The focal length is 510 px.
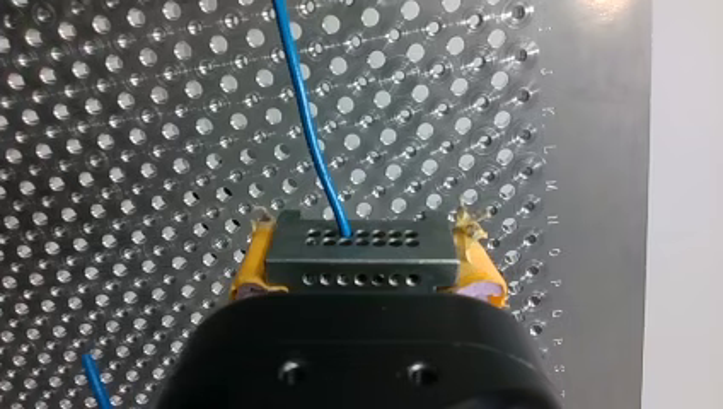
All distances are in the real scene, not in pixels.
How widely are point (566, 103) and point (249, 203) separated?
0.595 ft

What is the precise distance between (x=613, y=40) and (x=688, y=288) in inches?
6.10

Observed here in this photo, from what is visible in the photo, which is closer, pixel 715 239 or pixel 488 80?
pixel 488 80

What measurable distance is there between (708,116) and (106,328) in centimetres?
38.0

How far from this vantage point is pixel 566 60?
25.3 cm

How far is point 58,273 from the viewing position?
0.331 meters

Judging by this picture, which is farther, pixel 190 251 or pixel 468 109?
pixel 190 251

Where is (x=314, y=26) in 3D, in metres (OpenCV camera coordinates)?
(-0.023, -0.093, 0.259)

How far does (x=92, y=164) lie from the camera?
0.301 m

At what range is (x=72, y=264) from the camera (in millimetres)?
327

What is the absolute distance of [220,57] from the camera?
27.0 cm

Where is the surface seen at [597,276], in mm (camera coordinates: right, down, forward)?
(136, 38, 294)

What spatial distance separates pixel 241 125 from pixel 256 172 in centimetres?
2.8

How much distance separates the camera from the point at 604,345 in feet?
1.016

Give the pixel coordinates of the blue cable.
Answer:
(309, 128)

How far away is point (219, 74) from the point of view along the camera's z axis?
27.3 centimetres

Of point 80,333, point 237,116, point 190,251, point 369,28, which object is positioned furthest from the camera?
point 80,333

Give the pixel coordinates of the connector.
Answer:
(358, 256)

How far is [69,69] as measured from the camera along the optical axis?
0.280 m
